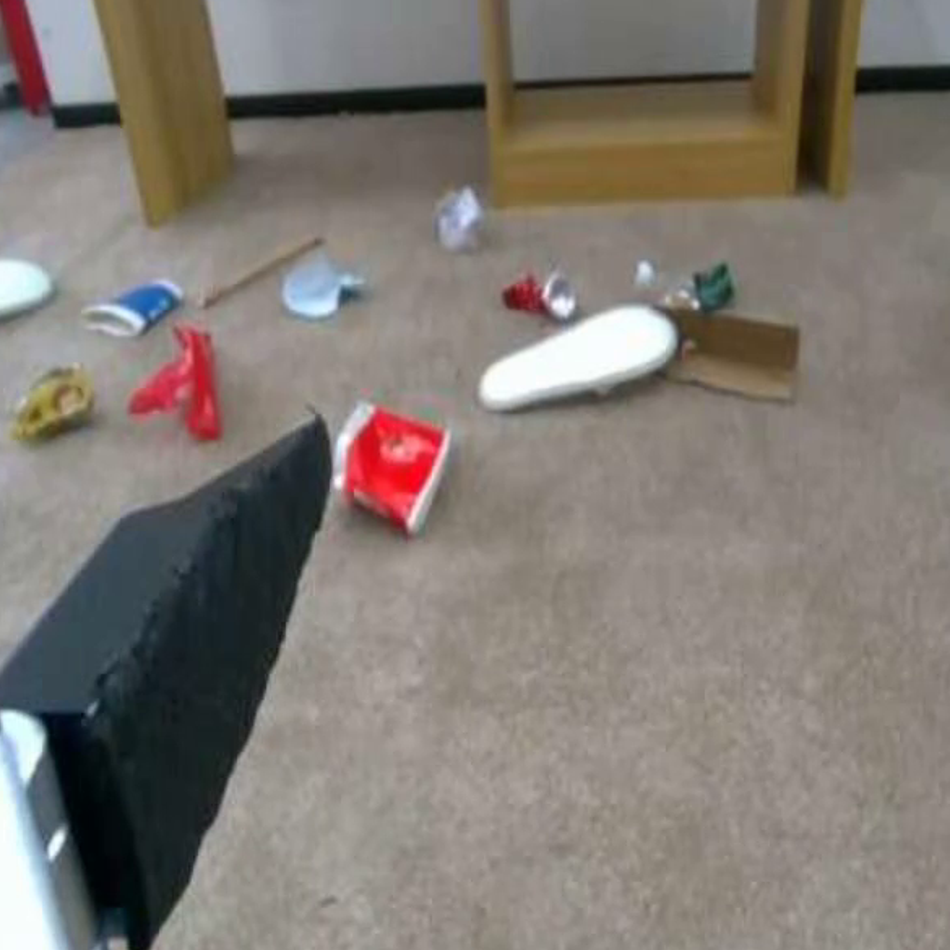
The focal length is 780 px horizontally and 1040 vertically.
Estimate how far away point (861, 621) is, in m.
0.714
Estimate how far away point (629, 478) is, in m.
0.876
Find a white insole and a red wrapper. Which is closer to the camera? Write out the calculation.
White insole: at (617, 345), depth ~ 98.8 cm
Red wrapper: at (390, 458), depth ~ 84.9 cm
Compare the depths: 84.9 < 98.8
Closer to the camera: red wrapper
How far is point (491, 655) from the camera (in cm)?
70.0
